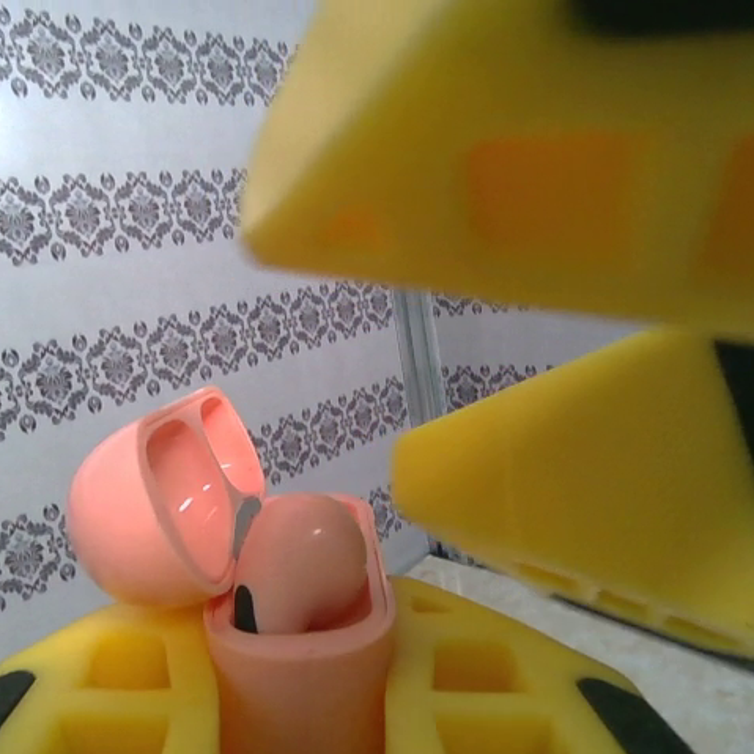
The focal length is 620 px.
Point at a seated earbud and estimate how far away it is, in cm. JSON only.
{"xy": [301, 562], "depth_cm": 6.7}
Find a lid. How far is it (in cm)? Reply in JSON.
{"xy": [161, 550], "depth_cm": 5.9}
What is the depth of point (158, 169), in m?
0.587
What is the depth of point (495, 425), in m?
0.106
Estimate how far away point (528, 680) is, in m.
0.061
